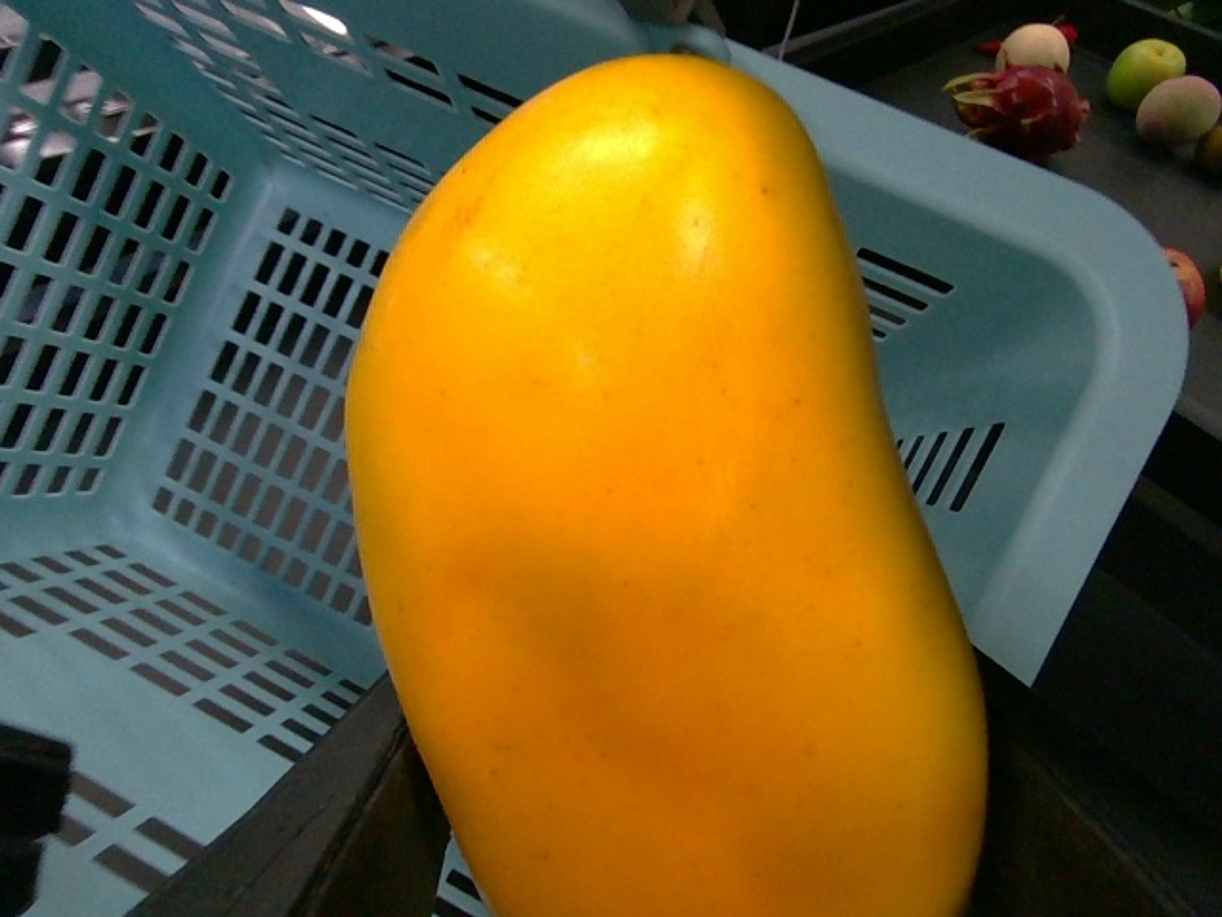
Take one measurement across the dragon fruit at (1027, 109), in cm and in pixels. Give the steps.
Actual size ≈ 15.0 cm
Edge pixels: (949, 82), (1079, 128)
Size in pixels = √((1079 − 949)² + (128 − 82)²) = 138 px
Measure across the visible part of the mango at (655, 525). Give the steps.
Actual size ≈ 5.1 cm
Edge pixels: (373, 610), (895, 453)
Size in pixels = √((895 − 373)² + (610 − 453)²) = 545 px
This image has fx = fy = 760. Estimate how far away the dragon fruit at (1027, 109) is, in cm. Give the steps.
Distance from the camera = focal length × actual size ÷ size in pixels = 760 × 15.0 ÷ 138 = 82.6 cm
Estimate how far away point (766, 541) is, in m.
0.061
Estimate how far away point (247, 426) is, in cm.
38.7
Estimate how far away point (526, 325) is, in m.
0.063
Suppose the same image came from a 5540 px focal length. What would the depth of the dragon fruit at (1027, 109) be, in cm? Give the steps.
Distance from the camera = focal length × actual size ÷ size in pixels = 5540 × 15.0 ÷ 138 = 602.2 cm
